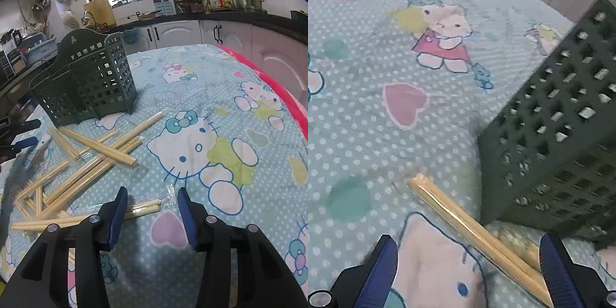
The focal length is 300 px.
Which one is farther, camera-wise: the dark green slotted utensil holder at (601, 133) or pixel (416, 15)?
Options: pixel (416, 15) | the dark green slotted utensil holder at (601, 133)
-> pixel (416, 15)
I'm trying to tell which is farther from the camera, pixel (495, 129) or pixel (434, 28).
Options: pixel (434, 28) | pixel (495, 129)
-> pixel (434, 28)
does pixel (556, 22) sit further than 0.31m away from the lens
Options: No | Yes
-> Yes
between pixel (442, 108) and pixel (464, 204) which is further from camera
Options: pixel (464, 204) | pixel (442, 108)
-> pixel (442, 108)
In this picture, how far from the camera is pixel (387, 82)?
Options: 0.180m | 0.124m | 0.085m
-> 0.180m
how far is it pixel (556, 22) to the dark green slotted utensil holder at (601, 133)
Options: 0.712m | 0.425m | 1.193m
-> 0.425m
